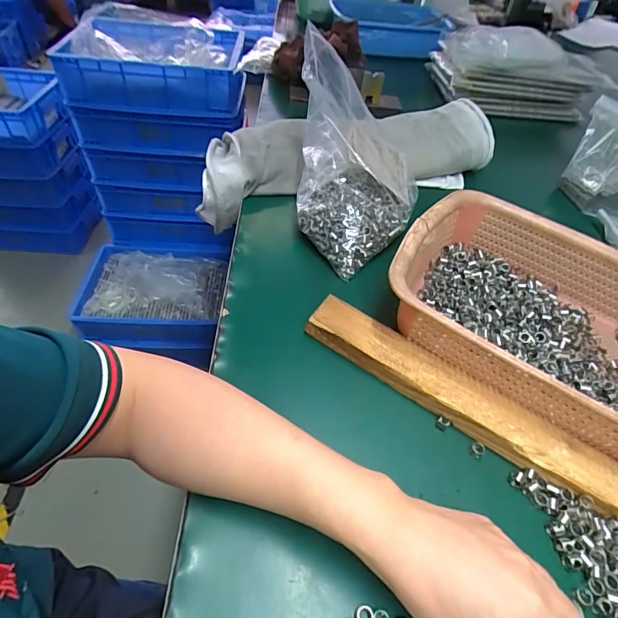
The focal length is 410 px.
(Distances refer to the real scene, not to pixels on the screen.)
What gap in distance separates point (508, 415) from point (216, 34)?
48.54 inches

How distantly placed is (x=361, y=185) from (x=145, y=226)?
2.988 ft

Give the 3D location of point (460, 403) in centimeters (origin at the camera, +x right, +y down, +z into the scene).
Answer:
(12.6, 7.9, 34.0)

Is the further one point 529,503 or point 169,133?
point 169,133

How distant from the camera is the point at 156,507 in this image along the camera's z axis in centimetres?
98.6

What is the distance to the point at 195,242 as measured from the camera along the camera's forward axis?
1.267 meters

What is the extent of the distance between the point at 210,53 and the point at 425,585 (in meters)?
1.149

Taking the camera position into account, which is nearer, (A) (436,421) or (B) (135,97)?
(A) (436,421)

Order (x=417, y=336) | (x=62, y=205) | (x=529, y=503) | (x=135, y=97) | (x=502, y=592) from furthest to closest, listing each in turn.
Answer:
1. (x=62, y=205)
2. (x=135, y=97)
3. (x=417, y=336)
4. (x=529, y=503)
5. (x=502, y=592)

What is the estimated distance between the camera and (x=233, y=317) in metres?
0.404

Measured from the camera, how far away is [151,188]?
1.141 m

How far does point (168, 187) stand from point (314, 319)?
913mm

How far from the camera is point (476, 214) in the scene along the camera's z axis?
0.461m

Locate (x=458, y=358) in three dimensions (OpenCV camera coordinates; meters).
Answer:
(0.130, 0.043, 0.356)

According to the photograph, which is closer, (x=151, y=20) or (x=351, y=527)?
(x=351, y=527)

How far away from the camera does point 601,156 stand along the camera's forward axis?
1.891ft

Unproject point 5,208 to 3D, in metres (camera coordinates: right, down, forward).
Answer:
(-0.973, -0.322, 1.313)

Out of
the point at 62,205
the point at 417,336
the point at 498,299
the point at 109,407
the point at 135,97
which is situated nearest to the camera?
the point at 109,407

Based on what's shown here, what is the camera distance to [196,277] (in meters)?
1.188

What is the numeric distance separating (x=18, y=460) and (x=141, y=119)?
3.168ft

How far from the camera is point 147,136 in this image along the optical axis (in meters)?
1.025

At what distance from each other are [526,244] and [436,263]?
102mm

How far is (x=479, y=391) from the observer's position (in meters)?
0.350
